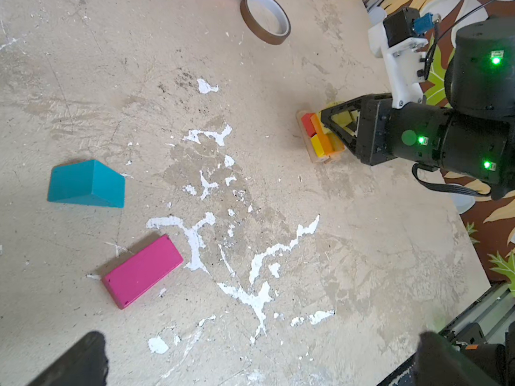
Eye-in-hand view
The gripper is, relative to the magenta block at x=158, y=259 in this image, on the right.
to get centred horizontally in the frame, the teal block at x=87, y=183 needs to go right.
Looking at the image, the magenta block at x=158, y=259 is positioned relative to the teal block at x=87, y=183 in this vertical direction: down.
